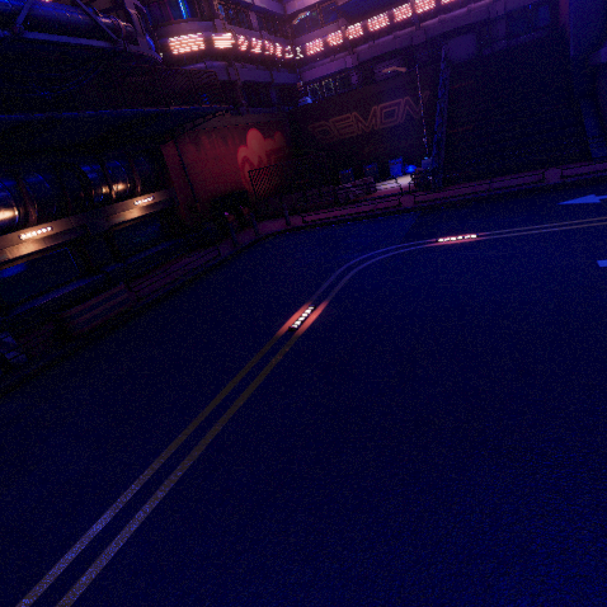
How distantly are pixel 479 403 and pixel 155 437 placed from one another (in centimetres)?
480

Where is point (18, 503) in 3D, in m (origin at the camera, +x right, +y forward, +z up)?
(-3.97, 5.74, -2.80)

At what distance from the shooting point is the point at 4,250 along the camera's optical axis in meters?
13.4

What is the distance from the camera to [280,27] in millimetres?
31935

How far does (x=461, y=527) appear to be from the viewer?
12.1 feet

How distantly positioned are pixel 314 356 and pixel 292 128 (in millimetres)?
26959

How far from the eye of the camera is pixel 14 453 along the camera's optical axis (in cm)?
702

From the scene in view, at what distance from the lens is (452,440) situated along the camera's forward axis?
4710 mm

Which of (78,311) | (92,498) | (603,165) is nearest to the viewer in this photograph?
(92,498)

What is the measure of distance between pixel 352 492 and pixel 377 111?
2806 cm

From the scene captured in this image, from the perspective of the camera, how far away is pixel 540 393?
505 centimetres

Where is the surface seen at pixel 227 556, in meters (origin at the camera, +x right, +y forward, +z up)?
(-0.75, 4.06, -2.55)

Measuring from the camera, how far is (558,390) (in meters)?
5.01

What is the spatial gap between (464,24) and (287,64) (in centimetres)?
1284

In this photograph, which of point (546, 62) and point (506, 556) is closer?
point (506, 556)

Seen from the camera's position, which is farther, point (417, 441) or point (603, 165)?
point (603, 165)

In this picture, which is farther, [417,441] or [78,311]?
[78,311]

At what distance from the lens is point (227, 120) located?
23.7m

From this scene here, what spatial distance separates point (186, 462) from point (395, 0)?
32.8 meters

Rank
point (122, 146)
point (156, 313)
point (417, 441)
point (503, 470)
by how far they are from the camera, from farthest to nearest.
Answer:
point (122, 146), point (156, 313), point (417, 441), point (503, 470)

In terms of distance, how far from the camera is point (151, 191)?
2012cm

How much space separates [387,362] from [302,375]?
4.79 ft

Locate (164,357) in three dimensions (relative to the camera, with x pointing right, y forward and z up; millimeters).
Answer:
(-3131, 9254, -1231)
